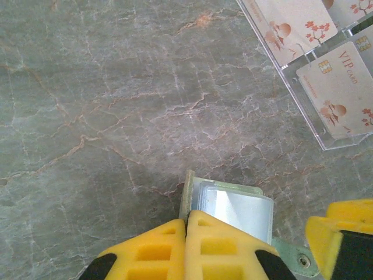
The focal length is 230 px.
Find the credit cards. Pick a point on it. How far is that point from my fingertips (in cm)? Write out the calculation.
Where the fingertips would meet: pixel (186, 225), depth ≈ 9.4 cm
Credit cards: pixel (344, 87), depth ≈ 21.6 cm
Ahead = object depth - fingertip depth = 21.6 - 9.4 = 12.2 cm
Right of the fingertips ≈ 15.1 cm
Down from the fingertips ≈ -8.5 cm
Total distance = √(ahead² + right² + down²) = √(12.2² + 15.1² + (-8.5)²) = 21.2 cm
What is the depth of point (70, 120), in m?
0.17
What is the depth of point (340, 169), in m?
0.25
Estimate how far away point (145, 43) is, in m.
0.19
